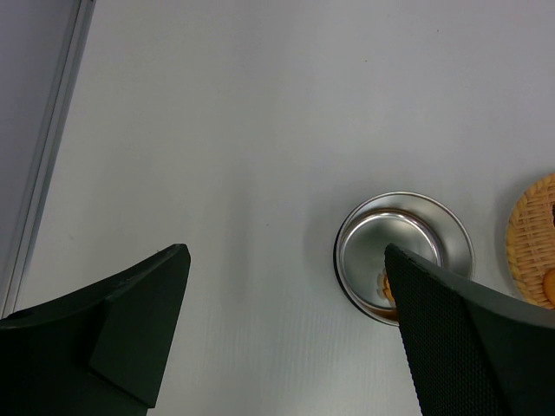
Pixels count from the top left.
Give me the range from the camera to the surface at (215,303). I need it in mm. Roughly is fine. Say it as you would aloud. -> Three hundred fifty-five millimetres.
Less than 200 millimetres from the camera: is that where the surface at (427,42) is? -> Nope.
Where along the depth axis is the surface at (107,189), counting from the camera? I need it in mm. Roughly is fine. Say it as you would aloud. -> Three hundred ninety-six millimetres.
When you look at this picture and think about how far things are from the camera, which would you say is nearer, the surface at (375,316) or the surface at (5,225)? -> The surface at (375,316).
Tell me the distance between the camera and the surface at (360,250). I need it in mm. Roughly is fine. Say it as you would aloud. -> Three hundred fifty-one millimetres.
